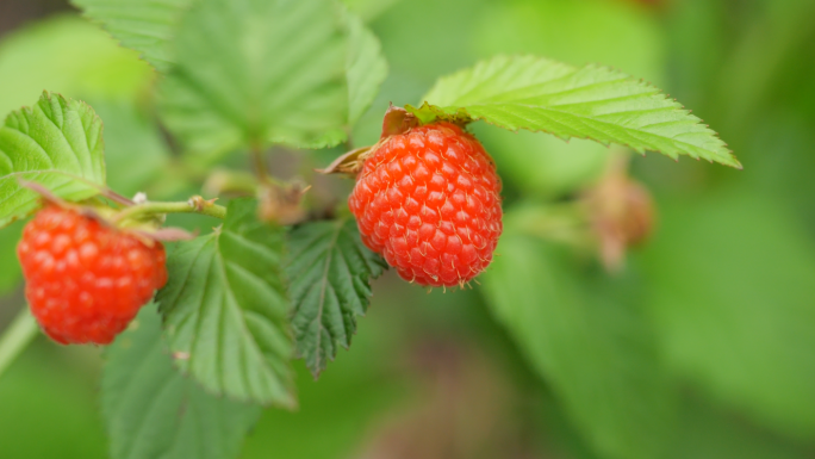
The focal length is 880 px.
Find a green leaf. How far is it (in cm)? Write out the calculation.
Position in the image: (573, 106)
Endpoints: (437, 82), (738, 161)
Span in the image = sqrt((738 - 437)^2 + (161 - 82)^2) = 311 px
Physical span ≈ 3.4 cm
Depth = focal length * physical span / span in the image = 880 * 3.4 / 311 = 9.6 cm
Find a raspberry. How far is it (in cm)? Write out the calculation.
Position in the image: (430, 204)
Endpoints: (406, 132), (455, 284)
Span in the image = sqrt((455 - 406)^2 + (284 - 132)^2) = 160 px
Physical span ≈ 1.7 cm
Depth = focal length * physical span / span in the image = 880 * 1.7 / 160 = 9.3 cm
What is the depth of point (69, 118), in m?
0.099
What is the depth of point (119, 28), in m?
0.107
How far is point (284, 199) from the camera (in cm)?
10.0
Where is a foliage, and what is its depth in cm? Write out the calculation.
Position in the image: (232, 310)
Endpoints: (230, 203), (242, 398)
Span in the image = sqrt((242 - 230)^2 + (398 - 203)^2) = 195 px
Physical span ≈ 2.1 cm
Depth = focal length * physical span / span in the image = 880 * 2.1 / 195 = 9.5 cm
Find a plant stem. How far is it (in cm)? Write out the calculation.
Position in the image: (175, 209)
Endpoints: (116, 216), (225, 208)
Span in the image = sqrt((225 - 116)^2 + (216 - 208)^2) = 109 px
Physical span ≈ 1.2 cm
Depth = focal length * physical span / span in the image = 880 * 1.2 / 109 = 9.7 cm
